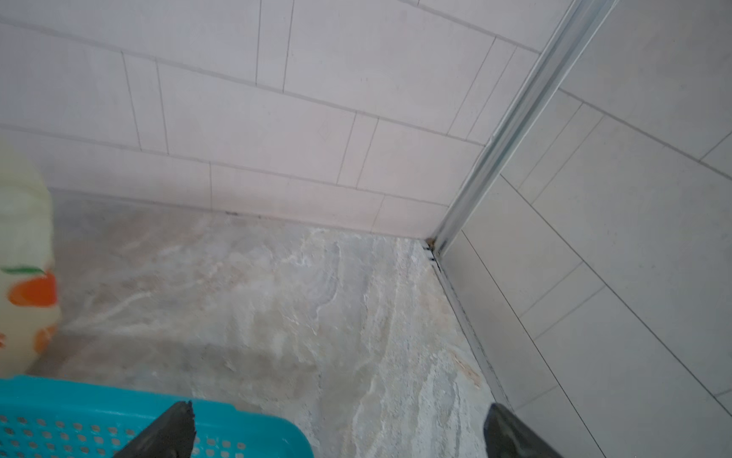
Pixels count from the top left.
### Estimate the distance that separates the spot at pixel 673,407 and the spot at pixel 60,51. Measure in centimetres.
Taking depth into account, the spot at pixel 673,407 and the spot at pixel 60,51 are 73.5cm apart.

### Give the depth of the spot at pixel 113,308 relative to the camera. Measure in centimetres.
The estimated depth of the spot at pixel 113,308 from the camera is 29.9cm.

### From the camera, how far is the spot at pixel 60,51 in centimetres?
The spot at pixel 60,51 has a depth from the camera of 31.7cm.

